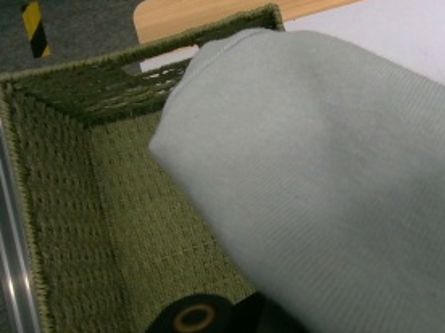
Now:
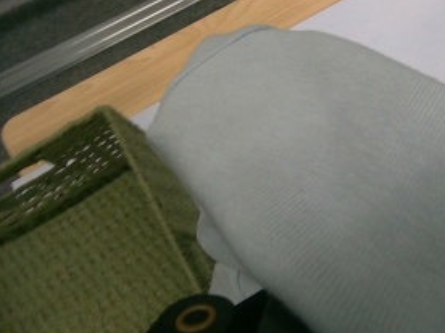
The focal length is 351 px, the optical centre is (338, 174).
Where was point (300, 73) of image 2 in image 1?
moved
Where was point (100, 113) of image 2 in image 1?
[271, 11]
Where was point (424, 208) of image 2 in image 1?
moved
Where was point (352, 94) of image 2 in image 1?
moved
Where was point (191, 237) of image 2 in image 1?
hidden
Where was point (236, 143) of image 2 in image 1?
moved
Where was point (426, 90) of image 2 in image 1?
moved
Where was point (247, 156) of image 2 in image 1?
moved
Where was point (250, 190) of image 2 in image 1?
moved
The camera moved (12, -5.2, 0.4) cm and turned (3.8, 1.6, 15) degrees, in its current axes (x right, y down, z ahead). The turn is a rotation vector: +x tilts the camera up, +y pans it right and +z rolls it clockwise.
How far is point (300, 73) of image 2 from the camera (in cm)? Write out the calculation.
In image 1: it moved, so can't triangulate
Depth by eye ≈ 7.8 cm
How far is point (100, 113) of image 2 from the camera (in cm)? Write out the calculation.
In image 1: (271, 11)
Lens distortion: small
With the camera's turn undone = (271, 11) rotated by (-3.8, -1.6, -15) degrees = (227, 61)
Shift in x = 227 - 100 = 127 px
Pixels from centre = 227 - 338 = -111 px
Depth = (focal length × move right - pixels from centre × move ahead) / shift = (351 × 12 - (-111) × 0.4) / 127 = (4212 - (-44.4)) / 127 = 4256.4 / 127 = 33.5 cm
